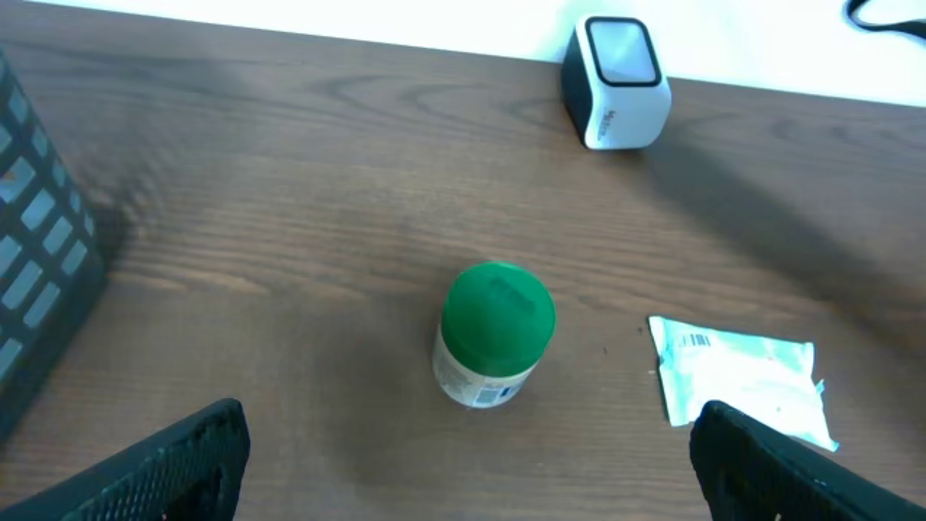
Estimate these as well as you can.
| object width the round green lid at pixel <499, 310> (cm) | 6 |
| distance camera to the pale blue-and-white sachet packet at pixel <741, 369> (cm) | 34 |
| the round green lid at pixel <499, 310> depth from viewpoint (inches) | 11 |
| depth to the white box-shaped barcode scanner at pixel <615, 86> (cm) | 46 |
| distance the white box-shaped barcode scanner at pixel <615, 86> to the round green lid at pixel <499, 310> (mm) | 301 |
